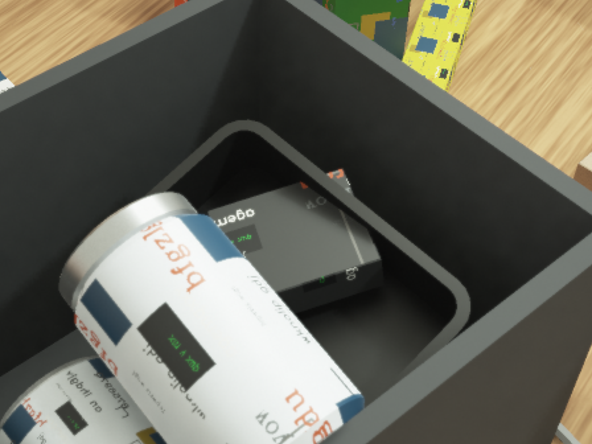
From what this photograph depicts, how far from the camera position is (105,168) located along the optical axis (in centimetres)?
68.6

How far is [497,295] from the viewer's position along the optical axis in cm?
65.4

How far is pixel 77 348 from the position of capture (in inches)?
29.66

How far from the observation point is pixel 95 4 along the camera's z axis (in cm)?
102.9

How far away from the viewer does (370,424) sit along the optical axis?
0.466 meters

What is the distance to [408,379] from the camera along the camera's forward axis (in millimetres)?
483

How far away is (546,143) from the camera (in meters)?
0.915

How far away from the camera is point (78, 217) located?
69.5 cm

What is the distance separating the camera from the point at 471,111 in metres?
0.608
